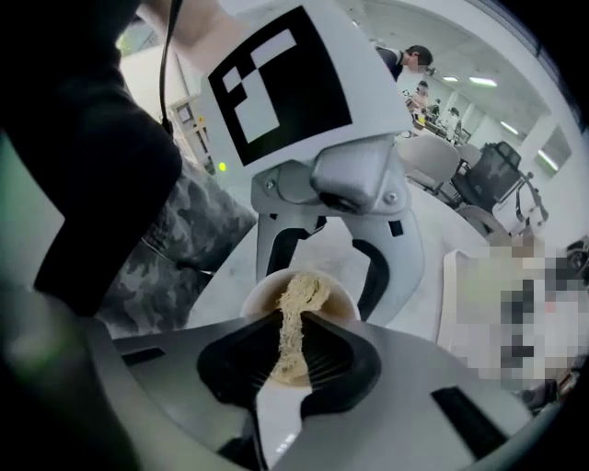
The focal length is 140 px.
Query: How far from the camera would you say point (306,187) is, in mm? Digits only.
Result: 87
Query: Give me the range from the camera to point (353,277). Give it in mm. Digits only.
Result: 187
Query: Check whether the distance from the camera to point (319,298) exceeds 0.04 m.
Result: yes
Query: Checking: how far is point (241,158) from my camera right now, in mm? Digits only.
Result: 72
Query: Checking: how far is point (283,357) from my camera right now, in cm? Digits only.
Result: 6.9
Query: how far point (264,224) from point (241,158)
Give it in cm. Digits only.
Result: 6.0
